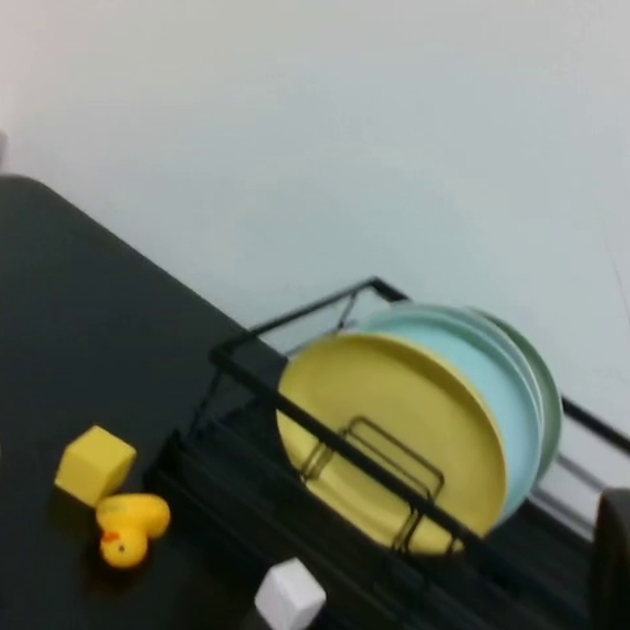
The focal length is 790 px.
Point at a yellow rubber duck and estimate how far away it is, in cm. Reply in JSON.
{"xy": [131, 519], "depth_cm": 51.7}
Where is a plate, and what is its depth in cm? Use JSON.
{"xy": [368, 386], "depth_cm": 61.6}
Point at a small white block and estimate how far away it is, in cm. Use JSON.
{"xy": [289, 597], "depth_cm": 52.0}
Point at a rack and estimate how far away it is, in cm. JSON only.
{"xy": [232, 488], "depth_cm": 60.1}
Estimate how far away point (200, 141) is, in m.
0.846
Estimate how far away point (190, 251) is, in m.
0.896
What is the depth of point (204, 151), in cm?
84.7
